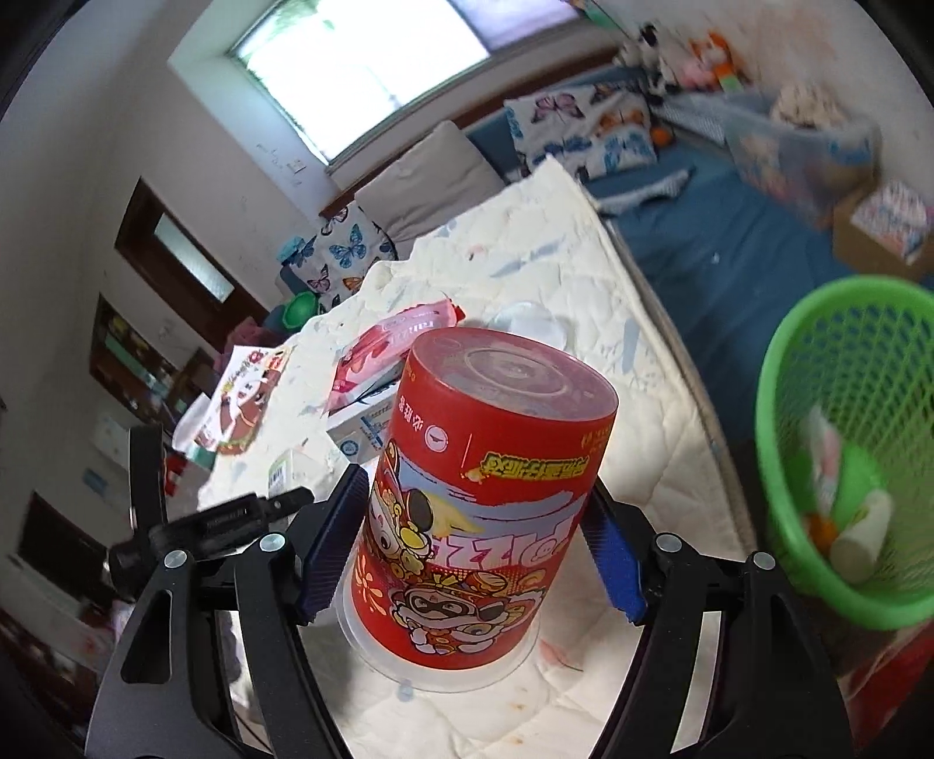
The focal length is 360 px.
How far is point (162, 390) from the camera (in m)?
2.391
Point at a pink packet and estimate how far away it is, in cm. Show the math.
Location: (377, 354)
Opposite edges: (328, 398), (443, 299)
Span in pixels = √((443 - 328)² + (398 - 299)²) = 152 px
Actual span ≈ 13.1 cm
Distance from the camera = focal length · actual span / span in pixels = 360 · 13.1 / 152 = 31.0 cm
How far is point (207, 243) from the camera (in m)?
1.810
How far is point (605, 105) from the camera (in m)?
1.046
